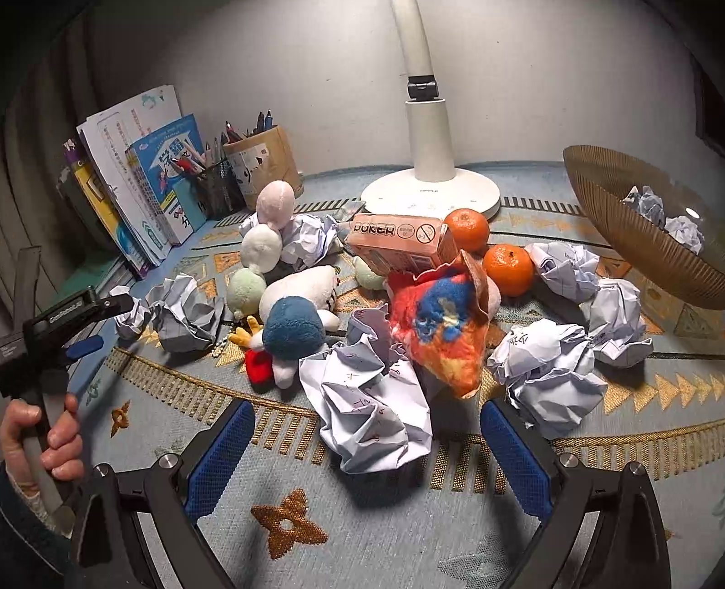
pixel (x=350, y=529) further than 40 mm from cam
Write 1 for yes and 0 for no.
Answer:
1
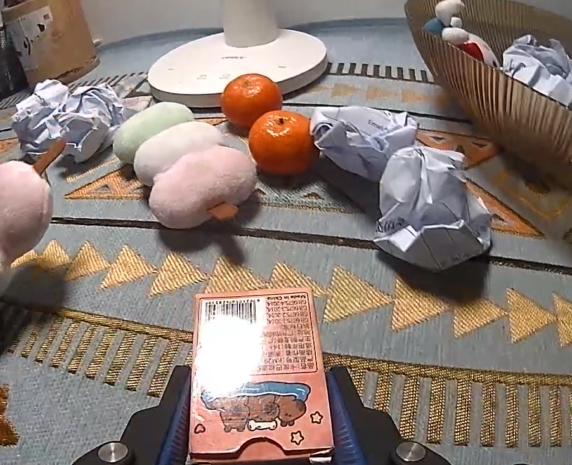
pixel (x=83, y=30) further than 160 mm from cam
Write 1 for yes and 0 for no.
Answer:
1
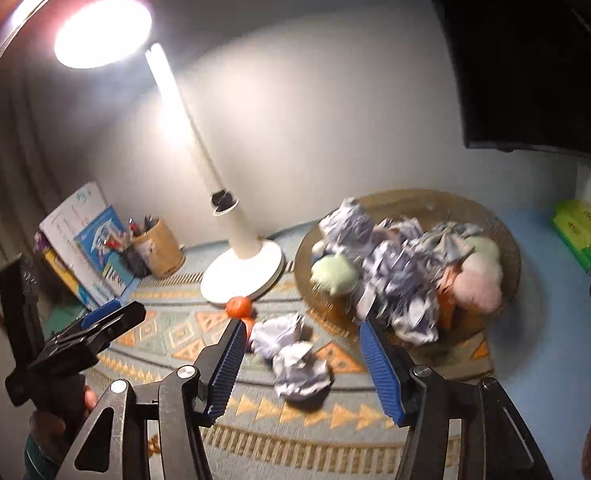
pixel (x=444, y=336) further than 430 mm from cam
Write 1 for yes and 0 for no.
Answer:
0
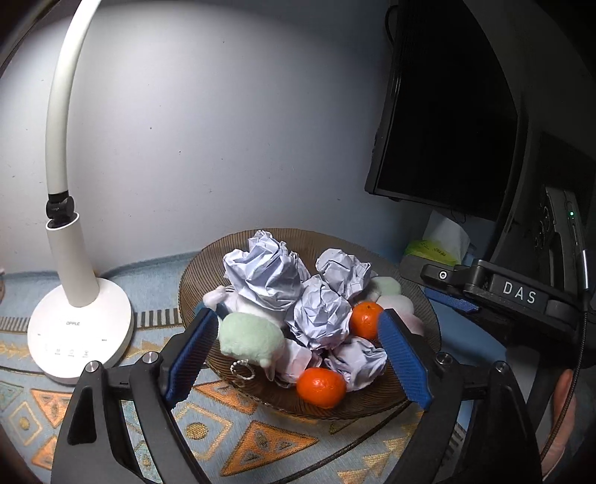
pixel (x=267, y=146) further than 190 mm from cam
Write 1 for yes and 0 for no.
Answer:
1
